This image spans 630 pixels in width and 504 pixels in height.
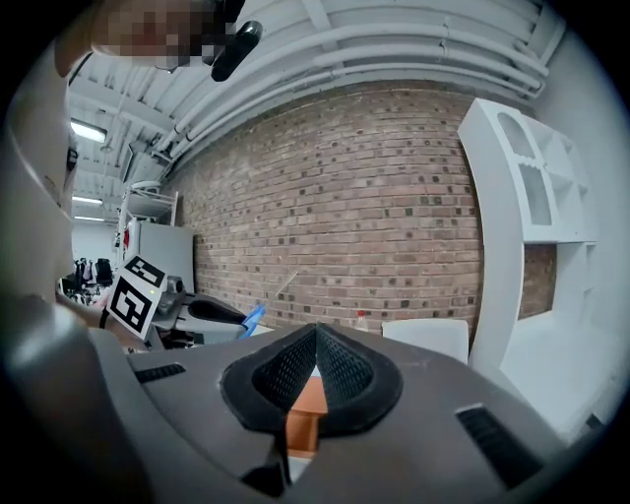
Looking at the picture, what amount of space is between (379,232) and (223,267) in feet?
3.85

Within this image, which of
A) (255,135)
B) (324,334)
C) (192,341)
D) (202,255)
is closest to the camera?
(324,334)

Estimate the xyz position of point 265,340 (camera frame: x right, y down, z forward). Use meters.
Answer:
(-0.031, 0.053, 0.078)

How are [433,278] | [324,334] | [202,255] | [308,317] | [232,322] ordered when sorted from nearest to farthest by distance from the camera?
1. [324,334]
2. [232,322]
3. [433,278]
4. [308,317]
5. [202,255]

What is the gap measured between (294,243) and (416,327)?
817 mm

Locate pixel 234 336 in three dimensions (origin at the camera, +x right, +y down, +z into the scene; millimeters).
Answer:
(-117, 123, 181)

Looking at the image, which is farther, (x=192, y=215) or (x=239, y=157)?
(x=192, y=215)

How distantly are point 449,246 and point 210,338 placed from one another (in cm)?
94.5

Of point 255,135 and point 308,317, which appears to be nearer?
point 308,317

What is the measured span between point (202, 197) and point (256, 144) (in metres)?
0.79

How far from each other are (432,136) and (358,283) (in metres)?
0.98

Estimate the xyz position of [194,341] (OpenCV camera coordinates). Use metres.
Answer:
(-0.161, 0.120, 0.146)

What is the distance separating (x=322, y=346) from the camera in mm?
94

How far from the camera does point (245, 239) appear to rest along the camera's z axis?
102.6 cm

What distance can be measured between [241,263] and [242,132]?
4.075 ft

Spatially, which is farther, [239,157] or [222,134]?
[222,134]

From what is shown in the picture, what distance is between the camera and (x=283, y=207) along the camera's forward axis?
923 millimetres

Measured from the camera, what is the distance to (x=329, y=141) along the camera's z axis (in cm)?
82.9

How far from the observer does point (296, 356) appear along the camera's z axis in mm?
80

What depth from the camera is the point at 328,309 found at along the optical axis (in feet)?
2.67

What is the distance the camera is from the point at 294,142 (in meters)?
0.91

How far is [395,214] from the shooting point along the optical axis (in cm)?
70.4

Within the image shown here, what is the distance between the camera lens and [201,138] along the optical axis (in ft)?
3.75
